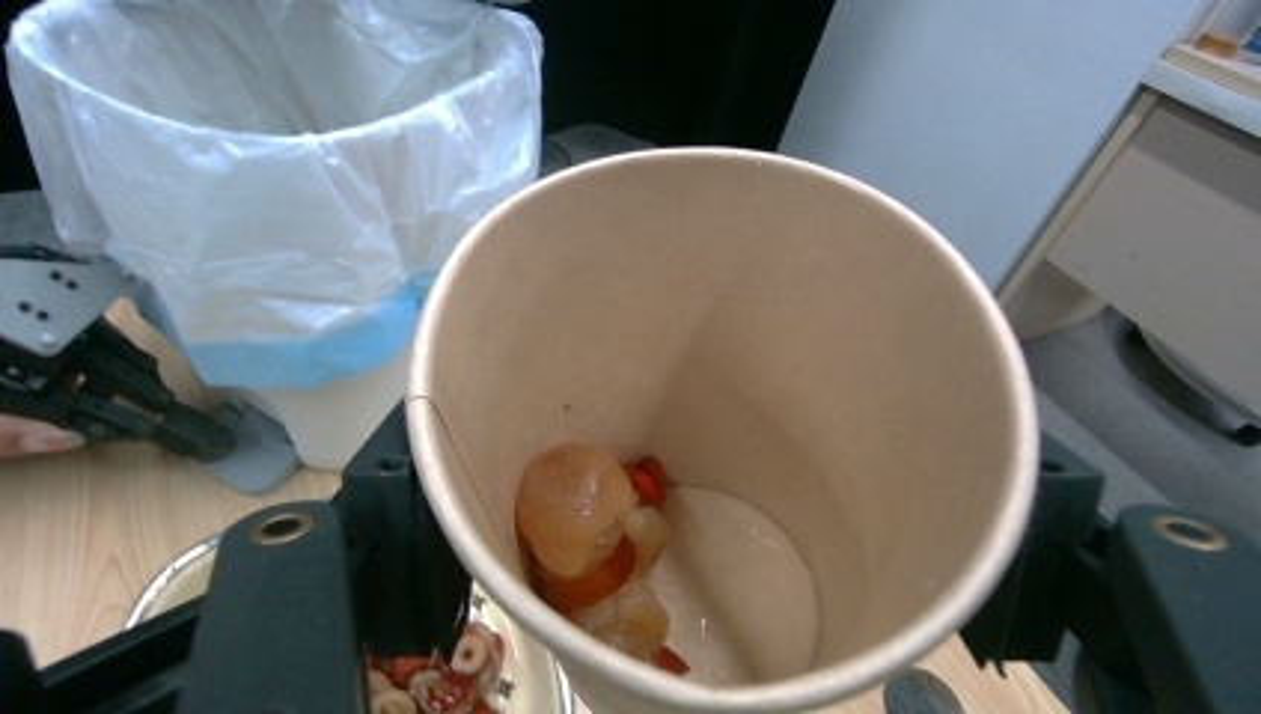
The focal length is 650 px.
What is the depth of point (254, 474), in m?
0.397
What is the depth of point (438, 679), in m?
0.238
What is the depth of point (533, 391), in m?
0.119
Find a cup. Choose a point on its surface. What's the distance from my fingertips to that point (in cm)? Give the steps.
Where the fingertips would meet: at (679, 406), depth ~ 11.2 cm
Cup: at (715, 447), depth ~ 16.2 cm
Ahead = object depth - fingertip depth = 16.2 - 11.2 = 5.0 cm
Right of the fingertips ~ 1.3 cm
Down from the fingertips ~ 1.4 cm
Distance = sqrt(ahead**2 + right**2 + down**2) = sqrt(5.0**2 + 1.3**2 + 1.4**2) = 5.4 cm
